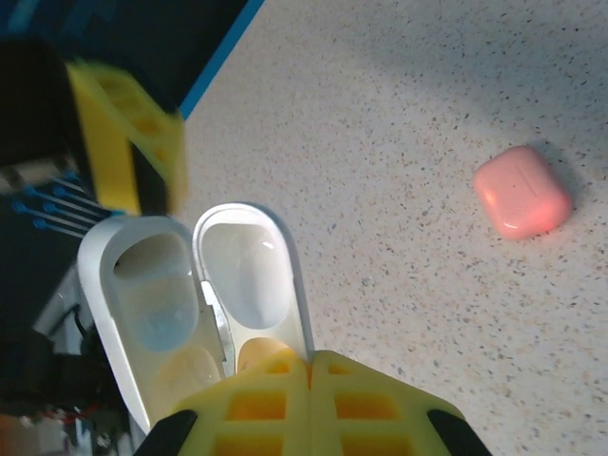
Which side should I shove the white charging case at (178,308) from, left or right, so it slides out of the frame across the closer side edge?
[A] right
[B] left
A

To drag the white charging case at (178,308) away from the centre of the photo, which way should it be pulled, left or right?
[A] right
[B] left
B

